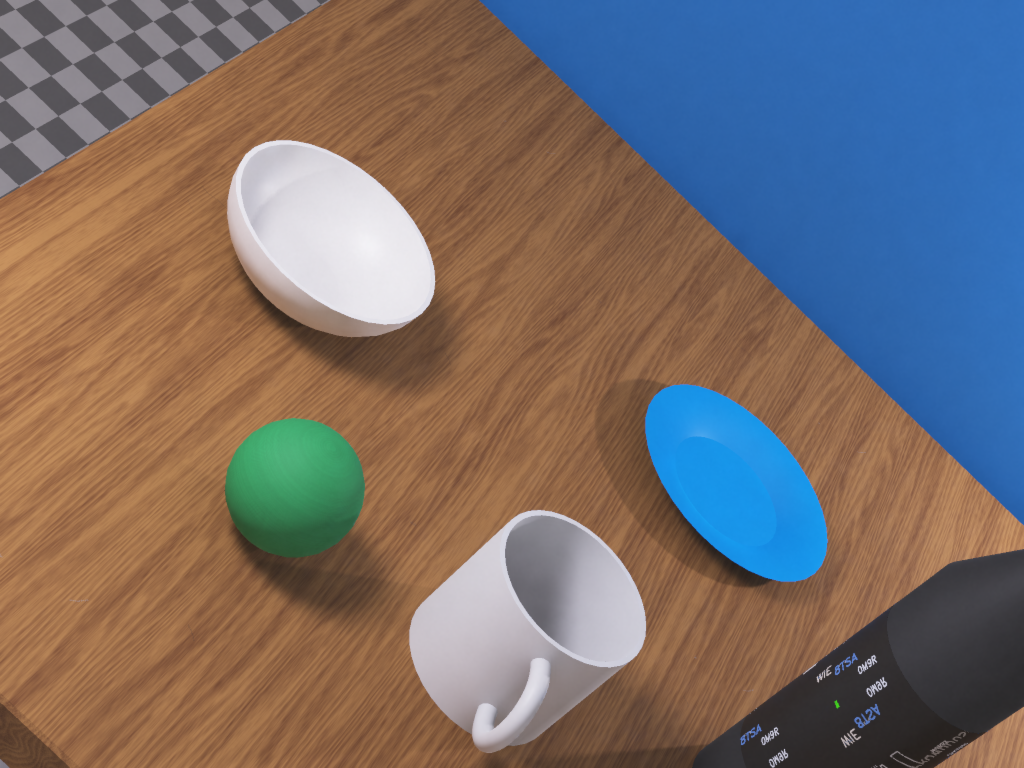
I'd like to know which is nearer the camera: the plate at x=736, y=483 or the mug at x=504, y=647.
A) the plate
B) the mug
B) the mug
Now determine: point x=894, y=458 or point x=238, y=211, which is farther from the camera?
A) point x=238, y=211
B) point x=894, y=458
B) point x=894, y=458
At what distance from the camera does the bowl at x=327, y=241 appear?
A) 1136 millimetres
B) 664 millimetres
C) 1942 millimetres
A) 1136 millimetres
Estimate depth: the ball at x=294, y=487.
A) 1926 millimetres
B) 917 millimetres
B) 917 millimetres
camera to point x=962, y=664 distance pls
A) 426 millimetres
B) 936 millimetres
B) 936 millimetres
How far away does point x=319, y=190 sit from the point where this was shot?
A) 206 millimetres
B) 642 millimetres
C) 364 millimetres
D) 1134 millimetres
D) 1134 millimetres
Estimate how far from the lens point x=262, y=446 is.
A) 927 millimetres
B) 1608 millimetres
A) 927 millimetres
